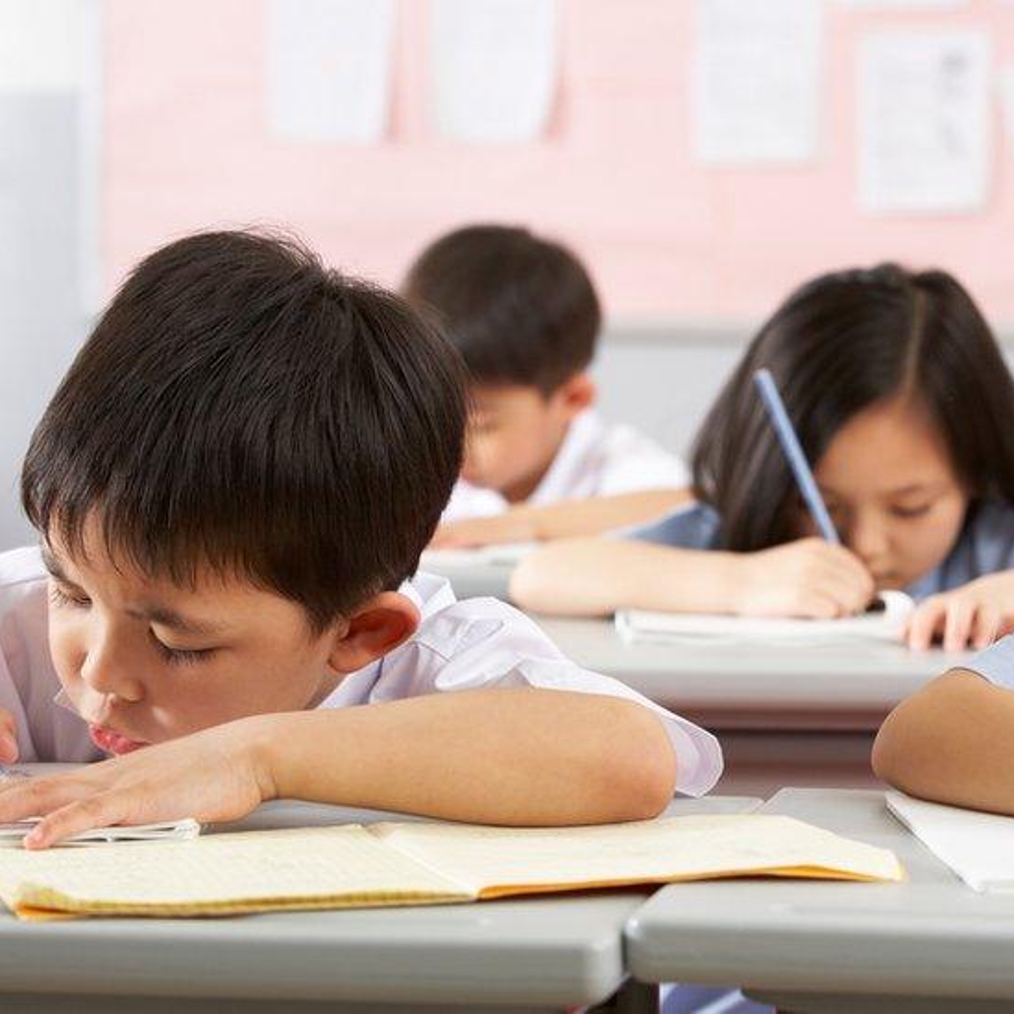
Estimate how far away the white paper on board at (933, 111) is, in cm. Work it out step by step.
Endpoints: (926, 29), (926, 216)
True size: about 35.6 cm
Size in the image = 216 - 29 = 187 px
Focal length: about 2150 px
Depth = focal length * true size / size in the image = 2150 * 35.6 / 187 = 409.3 cm
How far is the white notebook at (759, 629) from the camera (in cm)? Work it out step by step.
Endpoints: (612, 621), (908, 617)
True size: about 27.0 cm
Size in the image = sqrt((908 - 612)^2 + (621 - 617)^2) = 296 px
Depth = focal length * true size / size in the image = 2150 * 27.0 / 296 = 196.1 cm
